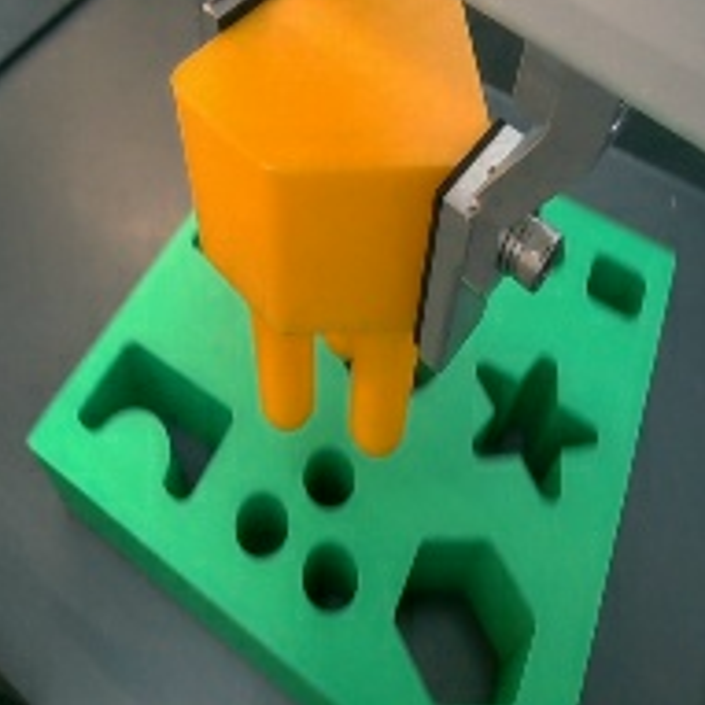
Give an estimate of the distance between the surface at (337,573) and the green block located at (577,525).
10.0cm.
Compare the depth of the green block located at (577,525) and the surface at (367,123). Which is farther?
The green block located at (577,525).
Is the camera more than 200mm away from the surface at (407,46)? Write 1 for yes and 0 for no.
0
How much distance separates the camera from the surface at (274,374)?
17.7cm.
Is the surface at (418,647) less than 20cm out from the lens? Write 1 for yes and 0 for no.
0
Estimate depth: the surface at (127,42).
44.7cm.
